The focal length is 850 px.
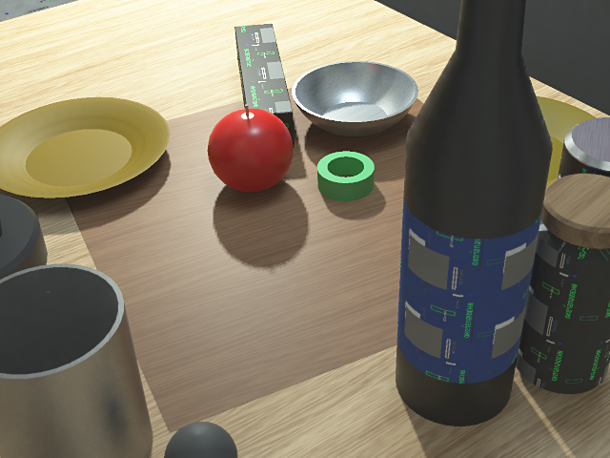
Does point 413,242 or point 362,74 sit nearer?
point 413,242

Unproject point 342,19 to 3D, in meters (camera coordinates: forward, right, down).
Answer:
(1.020, 0.045, -0.250)

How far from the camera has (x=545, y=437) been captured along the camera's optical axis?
525mm

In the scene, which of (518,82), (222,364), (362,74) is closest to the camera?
(518,82)

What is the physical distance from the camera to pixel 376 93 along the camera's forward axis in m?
0.852

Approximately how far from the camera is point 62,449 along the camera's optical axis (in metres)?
0.464

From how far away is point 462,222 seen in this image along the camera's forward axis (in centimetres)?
43.8

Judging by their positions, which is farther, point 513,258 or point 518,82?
point 513,258

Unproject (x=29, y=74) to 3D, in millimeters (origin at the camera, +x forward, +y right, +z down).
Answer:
(933, -302, -169)

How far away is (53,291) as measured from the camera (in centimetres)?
50.7

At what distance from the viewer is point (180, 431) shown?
48.9 centimetres

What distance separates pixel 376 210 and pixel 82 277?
0.292m

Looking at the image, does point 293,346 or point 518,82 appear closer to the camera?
point 518,82

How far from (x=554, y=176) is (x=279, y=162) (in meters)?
0.239

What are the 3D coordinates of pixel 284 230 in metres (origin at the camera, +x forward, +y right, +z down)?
(0.698, -0.017, 0.001)

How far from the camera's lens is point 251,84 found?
2.676 feet

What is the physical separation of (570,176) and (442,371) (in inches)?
5.45

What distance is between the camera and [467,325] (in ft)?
1.577

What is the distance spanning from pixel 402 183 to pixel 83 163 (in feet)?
0.956

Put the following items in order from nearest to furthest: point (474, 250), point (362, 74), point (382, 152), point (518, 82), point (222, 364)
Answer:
point (518, 82) → point (474, 250) → point (222, 364) → point (382, 152) → point (362, 74)

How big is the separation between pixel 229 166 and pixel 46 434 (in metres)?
0.307

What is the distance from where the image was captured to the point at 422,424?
53.7 cm

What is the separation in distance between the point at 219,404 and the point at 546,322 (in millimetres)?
214
